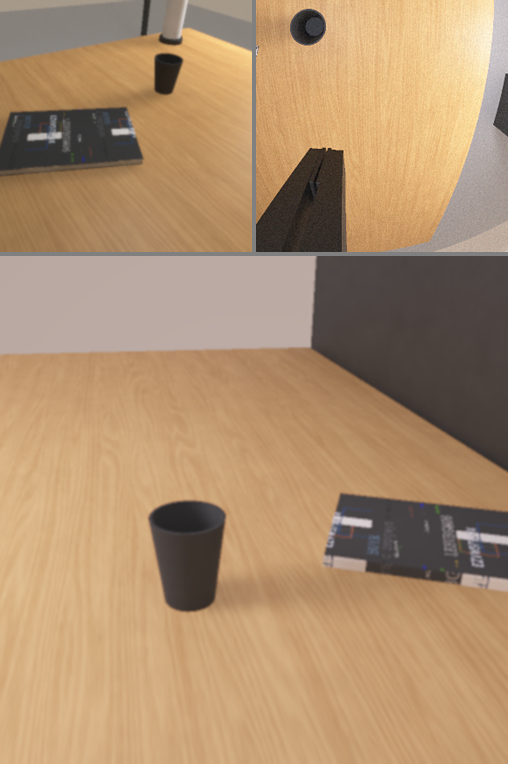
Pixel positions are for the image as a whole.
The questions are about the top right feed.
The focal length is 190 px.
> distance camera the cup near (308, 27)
353 mm.
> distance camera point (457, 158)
667 mm.
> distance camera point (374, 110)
497 mm.
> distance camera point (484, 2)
391 mm.
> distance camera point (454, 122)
573 mm.
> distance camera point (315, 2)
329 mm.
